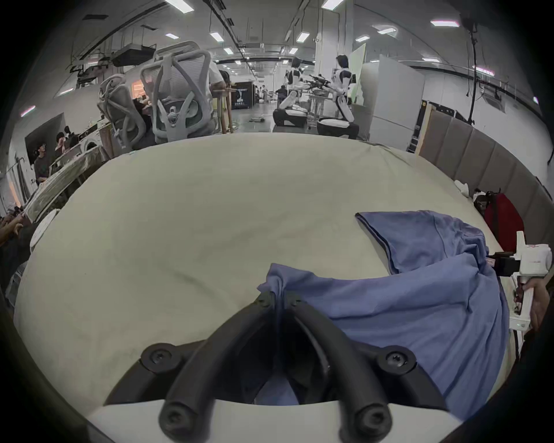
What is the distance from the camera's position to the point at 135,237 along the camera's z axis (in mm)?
206

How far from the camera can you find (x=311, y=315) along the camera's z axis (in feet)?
0.253

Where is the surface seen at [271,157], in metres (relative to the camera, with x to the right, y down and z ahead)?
(-0.019, -0.185, 0.445)

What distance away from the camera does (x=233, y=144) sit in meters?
0.536

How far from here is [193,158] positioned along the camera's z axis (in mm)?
446

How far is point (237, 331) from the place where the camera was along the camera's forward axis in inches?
2.53

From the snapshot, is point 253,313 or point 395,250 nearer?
point 253,313

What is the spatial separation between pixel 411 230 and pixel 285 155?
0.375 m

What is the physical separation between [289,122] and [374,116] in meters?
1.659

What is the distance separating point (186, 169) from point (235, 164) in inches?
5.31

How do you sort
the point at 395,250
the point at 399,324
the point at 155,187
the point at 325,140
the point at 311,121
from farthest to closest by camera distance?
1. the point at 311,121
2. the point at 325,140
3. the point at 155,187
4. the point at 395,250
5. the point at 399,324

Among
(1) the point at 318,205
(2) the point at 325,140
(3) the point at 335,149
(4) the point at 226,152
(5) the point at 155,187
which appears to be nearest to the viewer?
(1) the point at 318,205

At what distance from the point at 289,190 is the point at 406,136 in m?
3.464

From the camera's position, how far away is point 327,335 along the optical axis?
6.1cm

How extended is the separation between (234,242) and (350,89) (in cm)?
310.0

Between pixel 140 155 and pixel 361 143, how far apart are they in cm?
103.8

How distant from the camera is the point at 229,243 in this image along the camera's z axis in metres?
0.212

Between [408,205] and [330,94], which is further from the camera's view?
[330,94]

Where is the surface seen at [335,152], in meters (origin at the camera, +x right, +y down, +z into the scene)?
(0.204, -0.246, 0.523)

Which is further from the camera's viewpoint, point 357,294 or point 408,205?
point 408,205

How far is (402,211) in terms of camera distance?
29.0 cm

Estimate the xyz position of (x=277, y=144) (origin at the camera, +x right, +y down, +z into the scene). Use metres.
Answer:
(-0.002, -0.272, 0.540)

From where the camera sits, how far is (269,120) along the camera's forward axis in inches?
139.12
